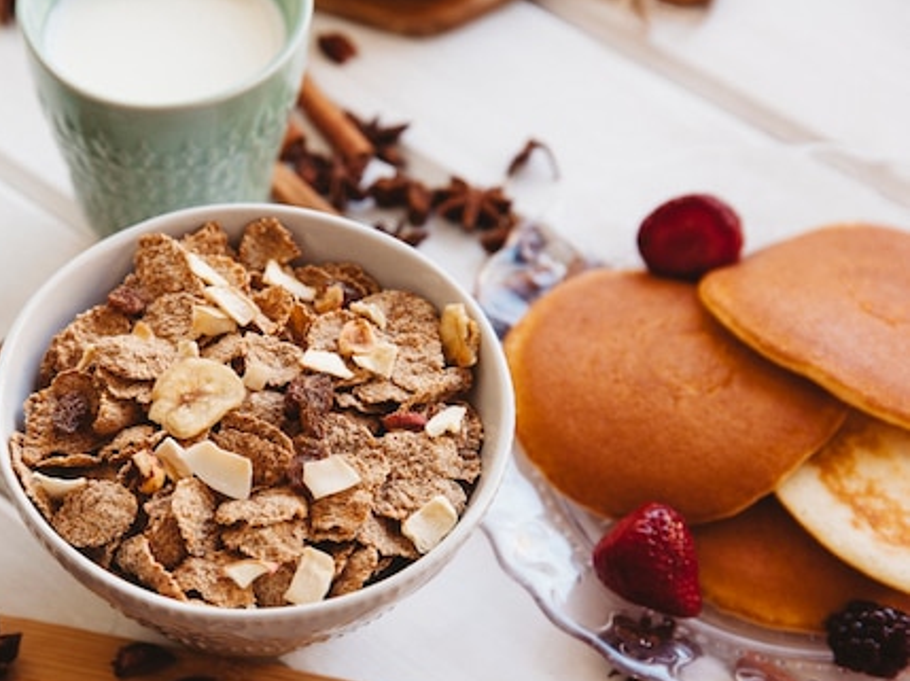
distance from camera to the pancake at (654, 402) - 0.585 m
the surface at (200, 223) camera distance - 0.566 m
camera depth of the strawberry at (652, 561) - 0.554 m
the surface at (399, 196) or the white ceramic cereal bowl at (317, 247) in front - the white ceramic cereal bowl at (317, 247)
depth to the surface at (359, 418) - 0.534 m
